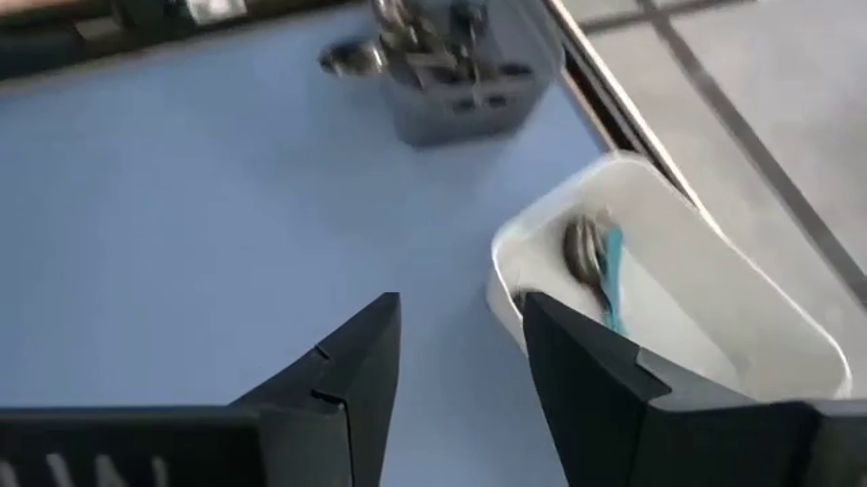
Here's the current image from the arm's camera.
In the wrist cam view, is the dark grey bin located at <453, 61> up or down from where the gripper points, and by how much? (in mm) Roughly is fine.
Up 72 mm.

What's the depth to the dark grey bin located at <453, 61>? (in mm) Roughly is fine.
~423 mm.

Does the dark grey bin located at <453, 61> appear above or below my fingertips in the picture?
Above.

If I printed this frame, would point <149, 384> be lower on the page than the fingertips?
Yes.

